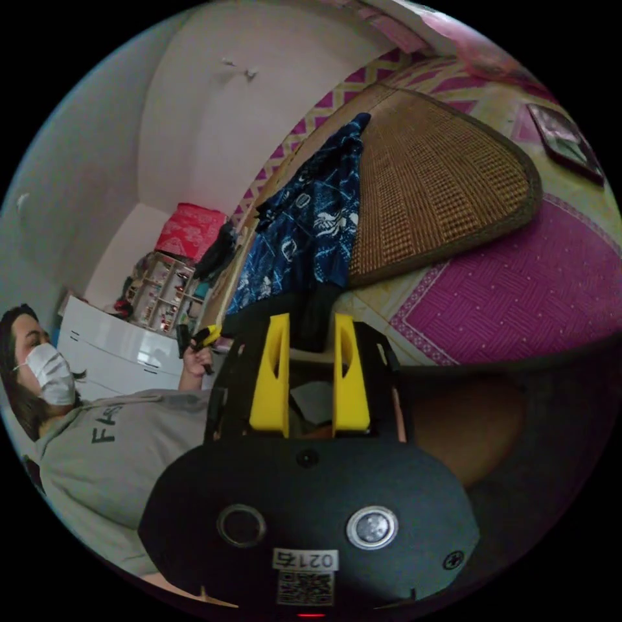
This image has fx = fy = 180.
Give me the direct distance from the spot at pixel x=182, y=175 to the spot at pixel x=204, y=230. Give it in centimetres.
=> 100.8 centimetres
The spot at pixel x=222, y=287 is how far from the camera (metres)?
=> 1.045 metres
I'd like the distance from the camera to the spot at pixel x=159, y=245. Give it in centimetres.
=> 224.4 centimetres
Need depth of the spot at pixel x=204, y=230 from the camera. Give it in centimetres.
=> 255.9 centimetres
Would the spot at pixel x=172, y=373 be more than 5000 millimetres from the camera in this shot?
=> No
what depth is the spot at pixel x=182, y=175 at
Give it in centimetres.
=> 187.4 centimetres
